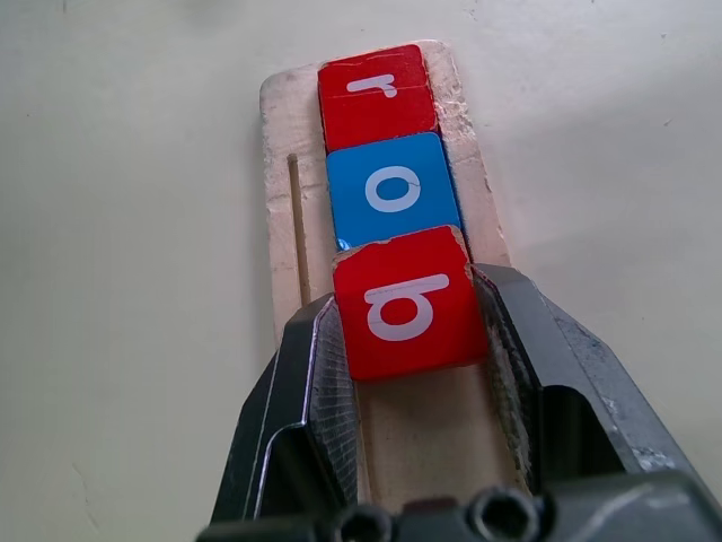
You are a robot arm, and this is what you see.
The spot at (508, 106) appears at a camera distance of 14 cm.
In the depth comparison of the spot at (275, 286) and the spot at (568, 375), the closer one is the spot at (568, 375).
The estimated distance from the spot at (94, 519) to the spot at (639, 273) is 15 cm.
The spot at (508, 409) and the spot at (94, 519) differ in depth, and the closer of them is the spot at (508, 409).
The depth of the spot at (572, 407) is 6 cm.
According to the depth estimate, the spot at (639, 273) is 12 cm from the camera.
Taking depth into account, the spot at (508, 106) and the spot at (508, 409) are 10 cm apart.
